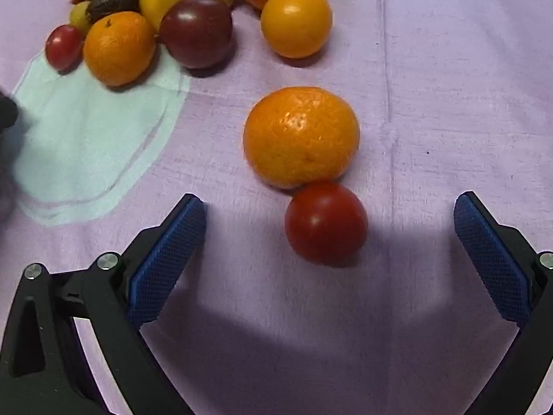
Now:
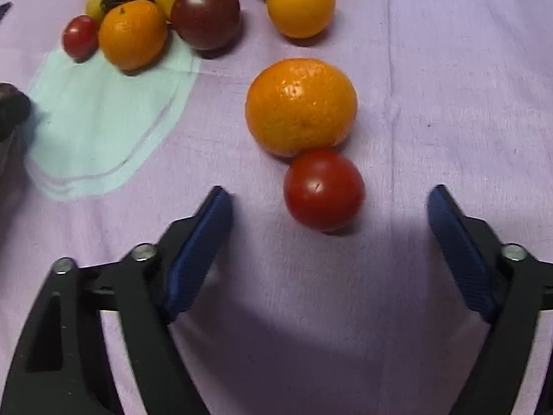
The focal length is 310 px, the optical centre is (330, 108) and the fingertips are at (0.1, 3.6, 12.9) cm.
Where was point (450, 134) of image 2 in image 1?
[449, 160]
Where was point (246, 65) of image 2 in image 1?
[239, 85]
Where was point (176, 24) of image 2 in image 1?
[165, 39]
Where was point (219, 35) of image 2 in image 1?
[211, 54]
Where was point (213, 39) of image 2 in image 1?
[204, 57]
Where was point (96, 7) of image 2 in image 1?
[81, 15]
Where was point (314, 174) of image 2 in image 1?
[318, 207]
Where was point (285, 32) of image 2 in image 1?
[280, 52]
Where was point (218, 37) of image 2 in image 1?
[210, 56]
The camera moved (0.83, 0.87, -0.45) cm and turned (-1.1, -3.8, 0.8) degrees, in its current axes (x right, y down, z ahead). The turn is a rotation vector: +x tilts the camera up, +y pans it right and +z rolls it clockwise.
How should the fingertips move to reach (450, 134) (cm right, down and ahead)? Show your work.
Match in image 1: (449, 160)
Lens distortion: small
Corrected for the turn = (449, 160) rotated by (1.1, 3.8, -0.8) degrees = (474, 153)
Shift in x = 474 - 450 = 24 px
Pixels from centre = 474 - 330 = 144 px
Depth = (focal length * move right - pixels from centre * move ahead) / shift = (310 * 0.83 - 144 * (-0.45)) / 24 = (257.3 - (-64.8)) / 24 = 322.1 / 24 = 13.4 cm
Right of the camera: about 5.5 cm
Down from the camera: about 1.2 cm
From the fingertips = (right, down, depth) - fingertips = (5.5, 1.2, 13.4) - (0.1, 3.6, 12.9) = (5.4, -2.4, 0.5) cm
If I closed now, would that point be between the fingertips? no
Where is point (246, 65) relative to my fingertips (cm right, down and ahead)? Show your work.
Match in image 1: (239, 85)
Lens distortion: small
Corrected for the turn = (239, 85) rotated by (1.1, 3.8, -0.8) degrees = (260, 81)
Shift in y = 81 - 65 = 16 px
Pixels from centre = 81 - 108 = -27 px
Depth = (focal length * move down - pixels from centre * move ahead) / shift = (310 * 0.87 - (-27) * (-0.45)) / 16 = (269.7 - 12.15) / 16 = 257.55 / 16 = 16.1 cm
Right of the camera: about -4.5 cm
Down from the camera: about -2.3 cm
From the fingertips = (right, down, depth) - fingertips = (-4.5, -2.3, 16.1) - (0.1, 3.6, 12.9) = (-4.6, -5.9, 3.2) cm
If I closed now, would that point be between the fingertips? no
